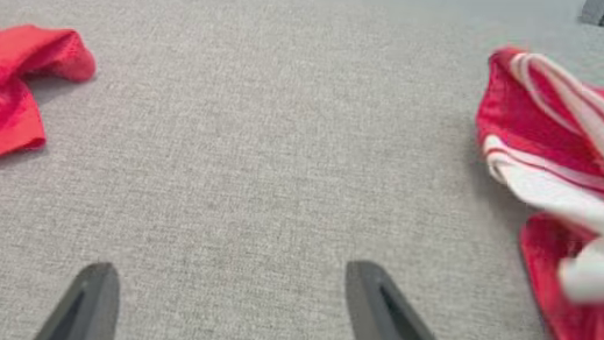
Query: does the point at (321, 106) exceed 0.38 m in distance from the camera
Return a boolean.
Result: false
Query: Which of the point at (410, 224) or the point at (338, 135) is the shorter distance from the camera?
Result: the point at (410, 224)
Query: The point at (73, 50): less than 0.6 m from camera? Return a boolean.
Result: true
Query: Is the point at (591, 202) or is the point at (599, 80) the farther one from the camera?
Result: the point at (599, 80)
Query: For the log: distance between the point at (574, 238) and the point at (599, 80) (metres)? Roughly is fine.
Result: 0.16 m
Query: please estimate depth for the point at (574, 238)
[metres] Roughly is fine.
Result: 0.22 m
